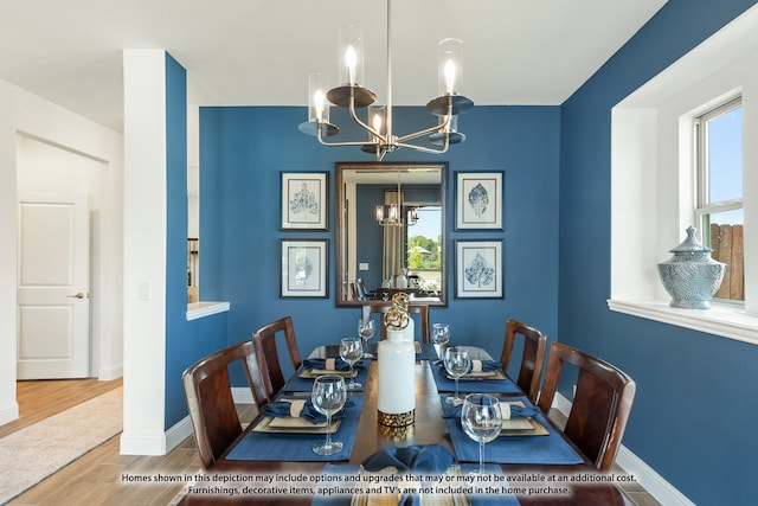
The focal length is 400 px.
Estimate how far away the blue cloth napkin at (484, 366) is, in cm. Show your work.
Endpoints: (470, 366), (502, 365)
Real size ≈ 14.8 cm
Size in pixels = sqrt((502 - 470)^2 + (366 - 365)^2) = 32 px
Distance = focal length * real size / size in pixels = 400 * 14.8 / 32 = 185.0 cm
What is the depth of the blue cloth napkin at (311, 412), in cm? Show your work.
Endpoints: (260, 408), (345, 413)
Real size ≈ 27.9 cm
Size in pixels = sqrt((345 - 260)^2 + (413 - 408)^2) = 85 px
Distance = focal length * real size / size in pixels = 400 * 27.9 / 85 = 131.3 cm
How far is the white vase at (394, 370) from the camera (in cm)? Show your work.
Endpoints: (397, 327), (396, 427)
Real size ≈ 30.5 cm
Size in pixels = sqrt((397 - 396)^2 + (427 - 327)^2) = 100 px
Distance = focal length * real size / size in pixels = 400 * 30.5 / 100 = 122.0 cm
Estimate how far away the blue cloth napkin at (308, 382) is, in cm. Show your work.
Endpoints: (287, 380), (367, 379)
Real size ≈ 34.5 cm
Size in pixels = sqrt((367 - 287)^2 + (380 - 379)^2) = 80 px
Distance = focal length * real size / size in pixels = 400 * 34.5 / 80 = 172.5 cm
